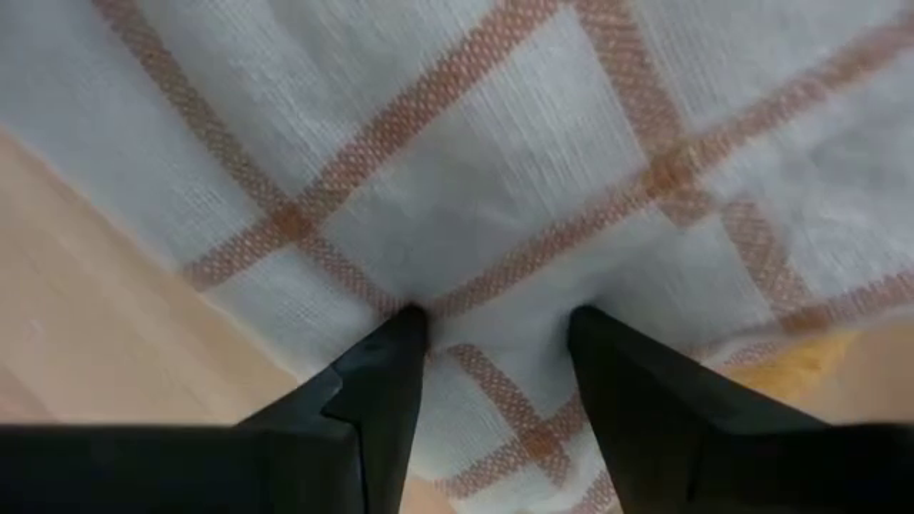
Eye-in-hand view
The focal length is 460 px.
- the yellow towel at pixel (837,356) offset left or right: Right 7.5 cm
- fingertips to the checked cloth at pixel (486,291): 1.3 cm
